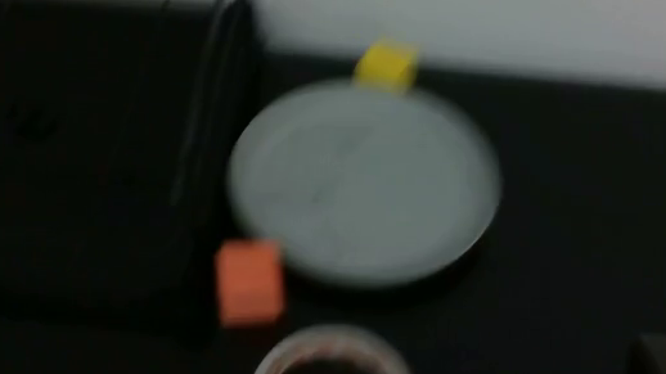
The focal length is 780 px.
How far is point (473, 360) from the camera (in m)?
0.521
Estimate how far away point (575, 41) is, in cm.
73.9
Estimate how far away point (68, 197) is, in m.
0.558
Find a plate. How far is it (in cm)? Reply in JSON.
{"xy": [364, 184], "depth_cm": 60.9}
